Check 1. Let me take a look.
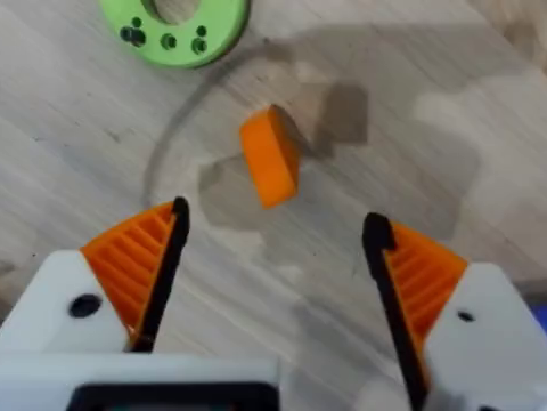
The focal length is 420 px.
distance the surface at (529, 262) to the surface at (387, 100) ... 6.4 inches
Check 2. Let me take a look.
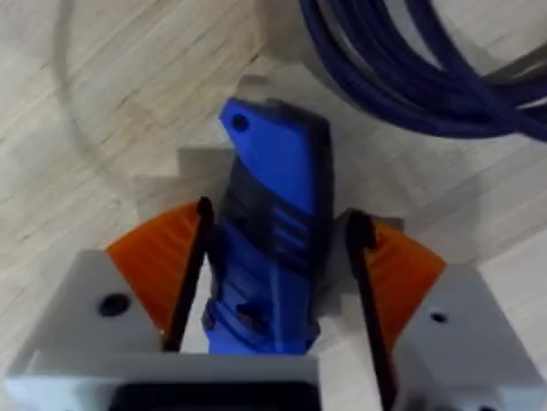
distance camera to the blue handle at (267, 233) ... 7.0 inches
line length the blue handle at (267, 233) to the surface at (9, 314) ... 6.4 inches
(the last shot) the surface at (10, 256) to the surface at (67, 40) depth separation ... 1.7 inches
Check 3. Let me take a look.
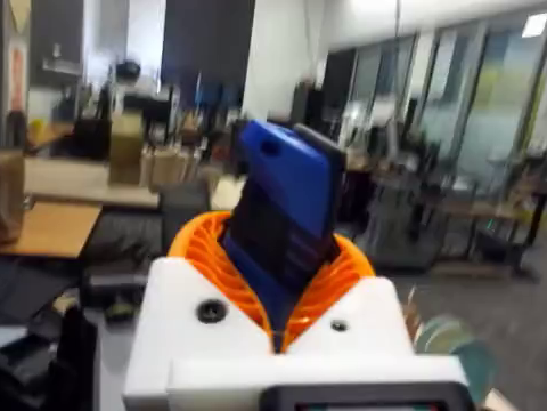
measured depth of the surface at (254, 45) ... 269.1 inches
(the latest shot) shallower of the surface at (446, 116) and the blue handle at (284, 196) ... the blue handle at (284, 196)
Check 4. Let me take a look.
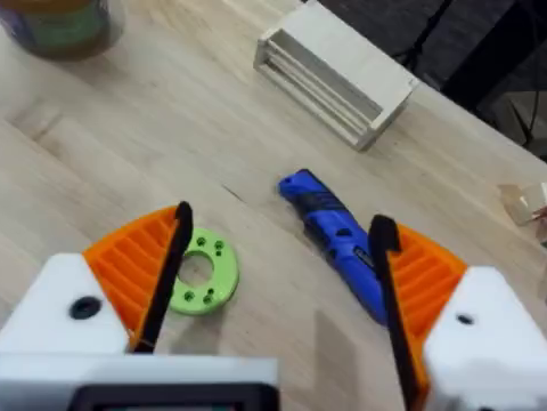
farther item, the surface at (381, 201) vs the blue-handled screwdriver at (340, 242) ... the surface at (381, 201)
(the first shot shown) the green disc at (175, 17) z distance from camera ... 10.5 inches
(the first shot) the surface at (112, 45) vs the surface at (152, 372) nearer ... the surface at (152, 372)
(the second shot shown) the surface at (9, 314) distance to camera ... 9.2 inches
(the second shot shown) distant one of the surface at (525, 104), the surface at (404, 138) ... the surface at (404, 138)
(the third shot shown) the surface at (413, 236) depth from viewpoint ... 187.0 inches
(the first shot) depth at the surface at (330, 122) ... 11.2 inches
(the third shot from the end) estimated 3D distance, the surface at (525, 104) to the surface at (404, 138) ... 1.9 inches
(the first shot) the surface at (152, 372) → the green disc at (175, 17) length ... 8.9 inches
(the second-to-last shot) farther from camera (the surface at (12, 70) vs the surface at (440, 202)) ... the surface at (440, 202)
